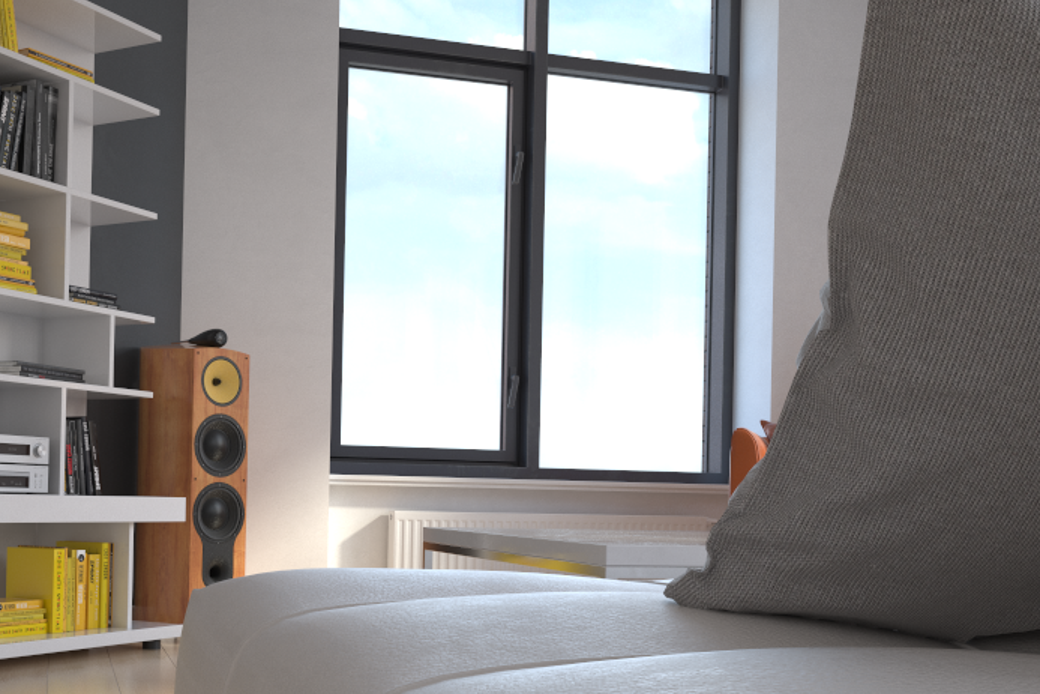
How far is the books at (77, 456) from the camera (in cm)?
427.1
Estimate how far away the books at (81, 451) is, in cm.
430.2
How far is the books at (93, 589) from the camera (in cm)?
428.1
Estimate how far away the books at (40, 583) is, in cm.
409.7
